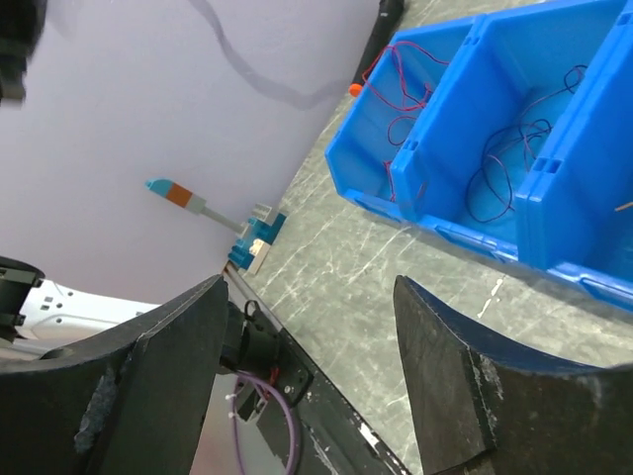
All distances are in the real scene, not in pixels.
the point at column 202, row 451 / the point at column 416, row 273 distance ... 0.458 m
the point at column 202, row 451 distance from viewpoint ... 0.624 m
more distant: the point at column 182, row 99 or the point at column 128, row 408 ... the point at column 182, row 99
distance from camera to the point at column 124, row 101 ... 0.649 m
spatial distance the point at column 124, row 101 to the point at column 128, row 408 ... 0.698 m
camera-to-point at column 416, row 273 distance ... 0.482 m
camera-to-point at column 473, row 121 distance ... 0.443 m
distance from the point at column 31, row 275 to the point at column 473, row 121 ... 0.554 m
